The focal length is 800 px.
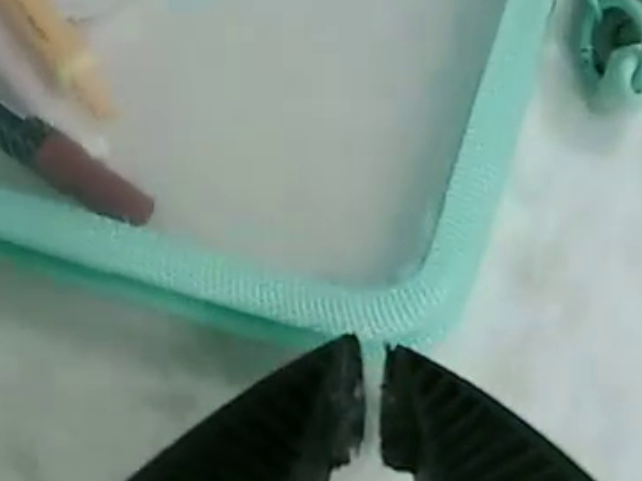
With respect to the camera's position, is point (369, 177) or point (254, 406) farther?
point (369, 177)

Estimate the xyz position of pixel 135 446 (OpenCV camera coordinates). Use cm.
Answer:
(-3.7, 4.2, 16.9)

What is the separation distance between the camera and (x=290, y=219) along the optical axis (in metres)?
0.18

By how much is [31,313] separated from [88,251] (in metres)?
0.02

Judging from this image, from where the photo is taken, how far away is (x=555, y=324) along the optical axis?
170 millimetres

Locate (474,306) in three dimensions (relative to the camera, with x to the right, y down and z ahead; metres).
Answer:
(0.034, 0.015, 0.174)

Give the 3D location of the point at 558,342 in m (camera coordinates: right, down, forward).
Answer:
(0.051, 0.022, 0.169)

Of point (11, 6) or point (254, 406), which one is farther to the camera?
point (11, 6)

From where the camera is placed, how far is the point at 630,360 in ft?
0.54

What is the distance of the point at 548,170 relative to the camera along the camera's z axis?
18.4cm

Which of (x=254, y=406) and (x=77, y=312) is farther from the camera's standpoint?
(x=77, y=312)

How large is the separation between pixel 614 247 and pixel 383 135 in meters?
0.06

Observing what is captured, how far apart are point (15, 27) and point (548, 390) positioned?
0.15 meters

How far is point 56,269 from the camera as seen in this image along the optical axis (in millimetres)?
183

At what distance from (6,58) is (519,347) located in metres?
0.13

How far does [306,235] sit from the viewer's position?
18.4 cm

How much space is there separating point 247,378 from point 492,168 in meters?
0.07

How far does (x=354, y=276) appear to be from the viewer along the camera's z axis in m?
0.18

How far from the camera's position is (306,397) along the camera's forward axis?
120 millimetres

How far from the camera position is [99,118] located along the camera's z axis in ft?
0.65

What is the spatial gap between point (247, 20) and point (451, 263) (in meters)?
0.09
